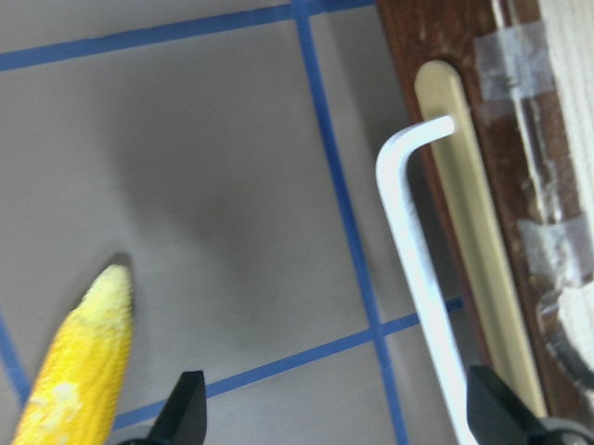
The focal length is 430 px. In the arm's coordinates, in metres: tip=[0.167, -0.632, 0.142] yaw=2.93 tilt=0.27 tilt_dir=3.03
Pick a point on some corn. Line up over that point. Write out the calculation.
Corn: pixel (72, 400)
Where the gripper would land: (261, 288)
Offset right in the image ≈ -0.119 m
Offset up in the image ≈ -0.050 m
Image right, in the arm's axes = (cos(yaw), sin(yaw)) = (cos(2.93), sin(2.93)) = (-0.978, 0.210)
Image up, in the arm's axes = (-sin(yaw), cos(yaw)) = (-0.210, -0.978)
Move = offset right * image right + offset up * image up = -0.119 * (-0.978, 0.210) + (-0.050) * (-0.210, -0.978) = (0.127, 0.024) m
New position = tip + move = (0.167, -0.632) + (0.127, 0.024) = (0.294, -0.608) m
Distance to move = sqrt(0.127^2 + 0.024^2) = 0.129 m
Already lined up (within 0.02 m)? 0.129 >= 0.02, so no
